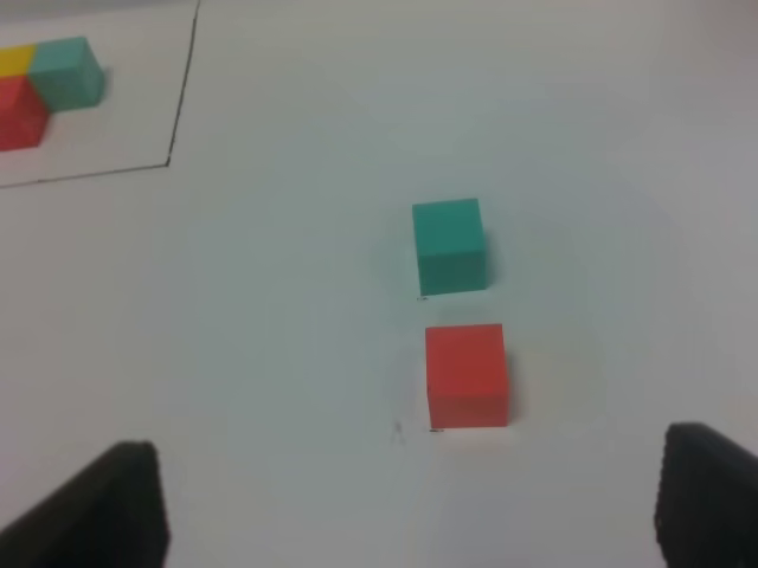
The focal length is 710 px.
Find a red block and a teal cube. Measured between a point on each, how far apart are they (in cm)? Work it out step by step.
Red block: at (467, 369), depth ≈ 34.4 cm
Teal cube: at (451, 249), depth ≈ 39.2 cm
Gap in the image plane ≈ 6.1 cm
Depth gap = 39.2 − 34.4 = 4.8 cm
Straight-line distance = √(gap in the image plane² + depth gap²) = √(6.1² + 4.8²) = 7.8 cm
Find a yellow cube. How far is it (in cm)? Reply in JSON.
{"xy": [17, 56], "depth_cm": 54.4}
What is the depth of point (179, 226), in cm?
48.1
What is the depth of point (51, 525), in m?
0.089
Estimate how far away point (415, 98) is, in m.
0.535
